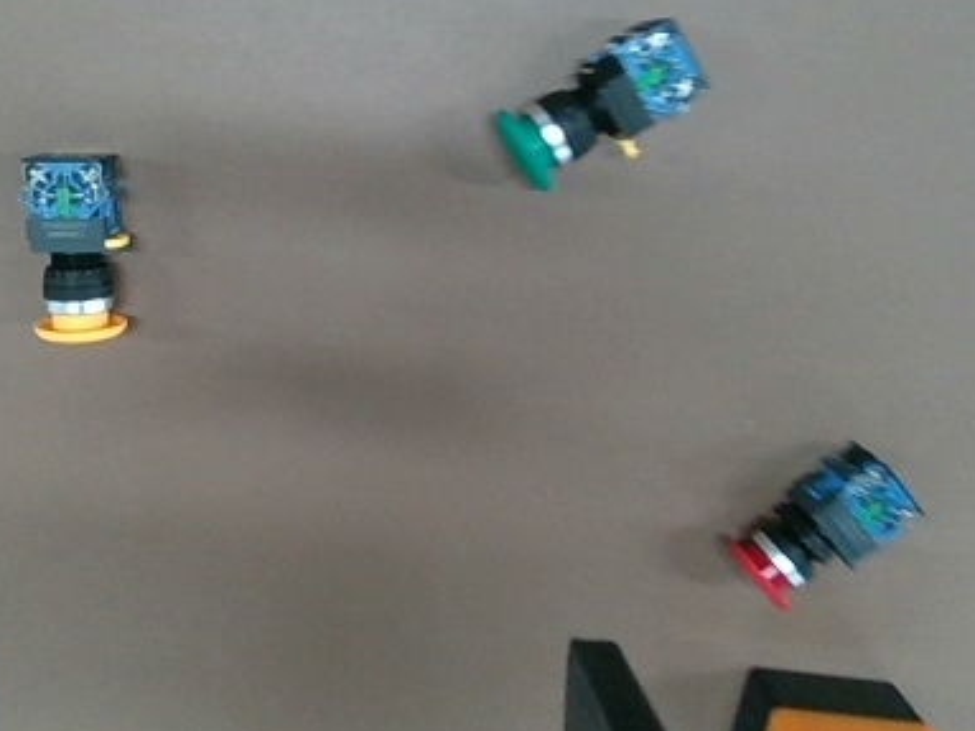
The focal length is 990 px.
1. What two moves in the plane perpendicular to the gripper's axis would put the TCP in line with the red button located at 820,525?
225 mm to the right; 73 mm down
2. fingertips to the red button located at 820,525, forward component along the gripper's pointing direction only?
approximately 268 mm
